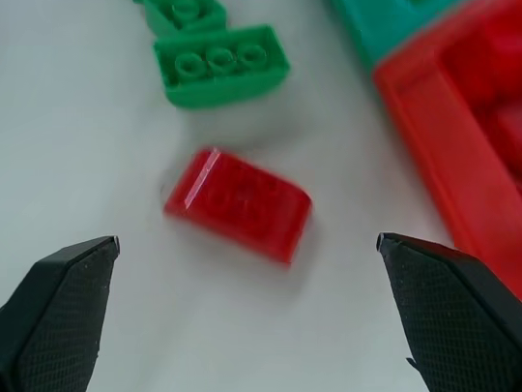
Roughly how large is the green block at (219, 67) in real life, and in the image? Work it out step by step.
Physical size ≈ 6.1 cm
Opposite edges: (162, 76), (286, 58)
Apparent size = sqrt((286 - 162)^2 + (76 - 58)^2) = 125 px
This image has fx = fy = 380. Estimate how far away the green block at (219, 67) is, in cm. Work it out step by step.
Depth = focal length * physical size / apparent size = 380 * 6.1 / 125 = 18.5 cm
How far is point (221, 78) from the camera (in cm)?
17.9
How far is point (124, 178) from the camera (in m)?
0.19
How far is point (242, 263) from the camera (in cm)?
17.1
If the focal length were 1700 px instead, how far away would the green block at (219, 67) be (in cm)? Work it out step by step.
Depth = focal length * physical size / apparent size = 1700 * 6.1 / 125 = 83.0 cm
